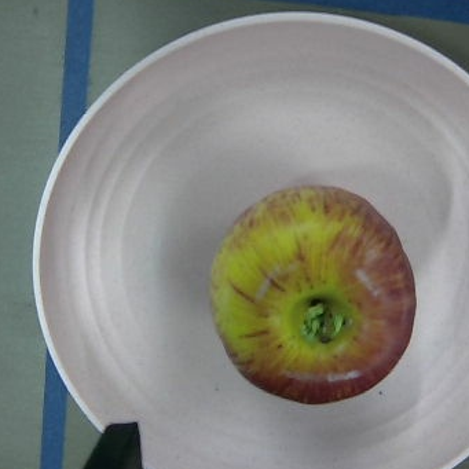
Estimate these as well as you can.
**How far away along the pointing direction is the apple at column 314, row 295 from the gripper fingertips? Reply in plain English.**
The fingertips would come level with the apple at column 314, row 295 after a forward move of 4.0 cm.

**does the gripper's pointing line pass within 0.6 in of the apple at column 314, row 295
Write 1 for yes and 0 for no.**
0

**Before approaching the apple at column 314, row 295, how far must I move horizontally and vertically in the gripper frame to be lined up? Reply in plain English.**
The in-plane displacement from the gripper axis to the apple at column 314, row 295 amounts to 0.2 cm to the left and 2.6 cm up.

